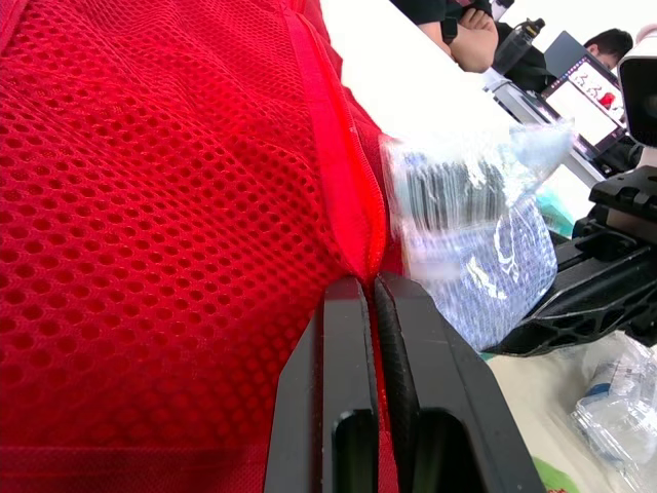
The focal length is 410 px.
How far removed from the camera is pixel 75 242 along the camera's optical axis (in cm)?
8.5

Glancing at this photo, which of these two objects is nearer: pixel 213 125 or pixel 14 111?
pixel 14 111

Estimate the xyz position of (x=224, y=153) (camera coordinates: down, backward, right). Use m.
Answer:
(-0.027, -0.118, -0.031)

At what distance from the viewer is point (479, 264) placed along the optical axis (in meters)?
0.11

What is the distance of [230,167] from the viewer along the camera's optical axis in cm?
11.5

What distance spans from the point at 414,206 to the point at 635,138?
0.380 feet

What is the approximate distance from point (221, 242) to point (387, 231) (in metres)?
0.04

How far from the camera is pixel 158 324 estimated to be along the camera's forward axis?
0.278ft

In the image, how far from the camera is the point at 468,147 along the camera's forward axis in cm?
10.5

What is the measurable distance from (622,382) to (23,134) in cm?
25.6

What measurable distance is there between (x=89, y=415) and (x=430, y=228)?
3.27 inches

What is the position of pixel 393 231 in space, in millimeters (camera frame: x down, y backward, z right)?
(-4, -103, 16)

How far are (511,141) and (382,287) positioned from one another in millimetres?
56

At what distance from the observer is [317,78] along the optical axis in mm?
149

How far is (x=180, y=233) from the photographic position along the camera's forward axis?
98 millimetres

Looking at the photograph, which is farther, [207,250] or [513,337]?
[513,337]

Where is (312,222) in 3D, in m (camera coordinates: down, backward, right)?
(-0.007, -0.113, -0.005)

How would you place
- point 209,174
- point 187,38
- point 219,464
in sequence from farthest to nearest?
point 187,38 > point 209,174 > point 219,464

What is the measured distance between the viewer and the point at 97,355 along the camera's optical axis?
3.03 inches

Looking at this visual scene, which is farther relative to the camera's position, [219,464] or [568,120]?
[568,120]

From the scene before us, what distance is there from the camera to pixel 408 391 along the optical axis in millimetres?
60

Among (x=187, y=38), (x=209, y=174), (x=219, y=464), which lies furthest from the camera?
(x=187, y=38)

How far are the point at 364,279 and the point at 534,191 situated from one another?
0.182 feet
